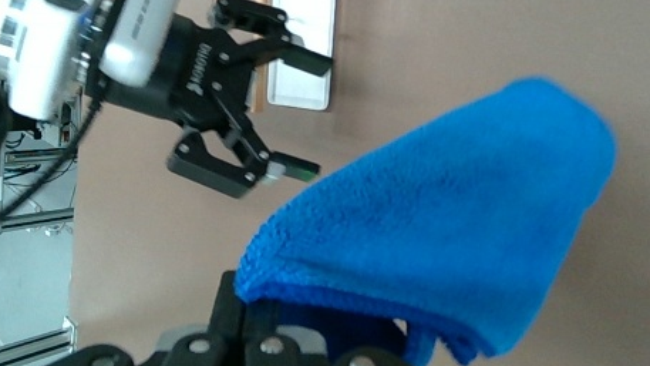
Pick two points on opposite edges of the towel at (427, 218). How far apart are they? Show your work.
True span ≈ 6.9 cm
Endpoints: (389, 144), (496, 353)
Span in pixels = sqrt((496 - 389)^2 + (353 - 144)^2) = 235 px
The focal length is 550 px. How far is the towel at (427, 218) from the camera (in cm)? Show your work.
Depth = focal length * true span / span in pixels = 550 * 6.9 / 235 = 16.1 cm
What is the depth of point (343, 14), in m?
0.694
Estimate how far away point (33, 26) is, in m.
0.352
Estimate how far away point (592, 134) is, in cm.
26.1
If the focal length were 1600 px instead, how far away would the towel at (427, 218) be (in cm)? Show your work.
Depth = focal length * true span / span in pixels = 1600 * 6.9 / 235 = 47.0 cm
